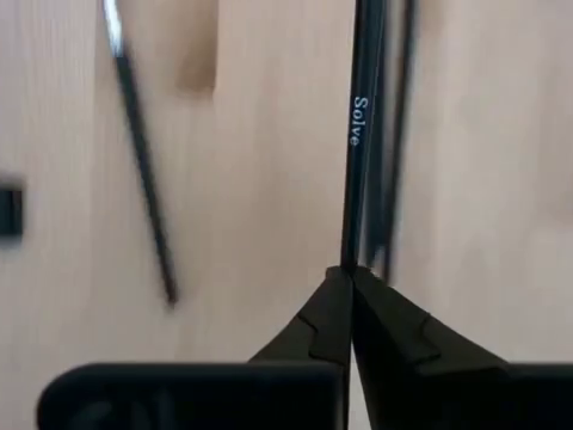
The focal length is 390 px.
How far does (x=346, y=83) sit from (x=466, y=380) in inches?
5.80

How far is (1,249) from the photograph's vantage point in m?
0.16

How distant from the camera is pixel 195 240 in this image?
0.548 feet

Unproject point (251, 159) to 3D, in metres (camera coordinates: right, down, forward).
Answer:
(-0.015, -0.023, 0.167)

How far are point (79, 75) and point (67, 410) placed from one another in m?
0.15

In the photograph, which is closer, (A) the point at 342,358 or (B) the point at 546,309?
(A) the point at 342,358

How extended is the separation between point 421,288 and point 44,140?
0.17 meters

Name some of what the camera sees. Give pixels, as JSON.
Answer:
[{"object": "thin orange-tipped brush", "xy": [357, 131]}]

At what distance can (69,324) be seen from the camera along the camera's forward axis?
0.539 ft

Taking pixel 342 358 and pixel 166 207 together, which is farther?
pixel 166 207

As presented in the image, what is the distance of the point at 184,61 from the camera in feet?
0.53

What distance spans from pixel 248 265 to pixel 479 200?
0.364 ft

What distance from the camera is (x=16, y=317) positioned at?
162 millimetres

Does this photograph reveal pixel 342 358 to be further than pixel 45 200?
No

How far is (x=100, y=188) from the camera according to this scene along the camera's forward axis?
162 mm

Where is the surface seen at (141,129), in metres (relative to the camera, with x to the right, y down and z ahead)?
(-0.058, -0.034, 0.161)

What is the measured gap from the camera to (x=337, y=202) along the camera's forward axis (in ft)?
0.56

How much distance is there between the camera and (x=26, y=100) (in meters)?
0.16
